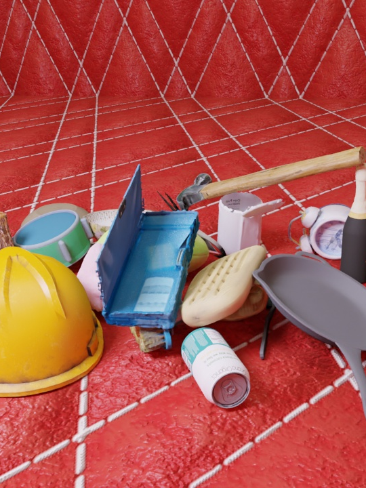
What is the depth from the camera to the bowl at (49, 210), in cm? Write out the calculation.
Edges: (21, 222), (88, 212)
True span across the line of sight ≈ 13.3 cm
Span in pixels = sqrt((88 - 21)^2 + (222 - 212)^2) = 68 px
Focal length ≈ 620 px
Distance = focal length * true span / span in pixels = 620 * 13.3 / 68 = 121.3 cm
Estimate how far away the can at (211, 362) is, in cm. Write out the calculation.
Edges: (192, 331), (240, 404)
True span across the line of sight ≈ 10.0 cm
Span in pixels = sqrt((240 - 192)^2 + (404 - 331)^2) = 87 px
Distance = focal length * true span / span in pixels = 620 * 10.0 / 87 = 71.3 cm
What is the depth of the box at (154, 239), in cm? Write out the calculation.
Edges: (140, 164), (104, 319)
True span across the line of sight ≈ 21.0 cm
Span in pixels = sqrt((140 - 104)^2 + (319 - 164)^2) = 159 px
Distance = focal length * true span / span in pixels = 620 * 21.0 / 159 = 81.9 cm
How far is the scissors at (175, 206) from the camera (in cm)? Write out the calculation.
Edges: (164, 193), (222, 256)
True span across the line of sight ≈ 14.5 cm
Span in pixels = sqrt((222 - 164)^2 + (256 - 193)^2) = 86 px
Distance = focal length * true span / span in pixels = 620 * 14.5 / 86 = 104.5 cm
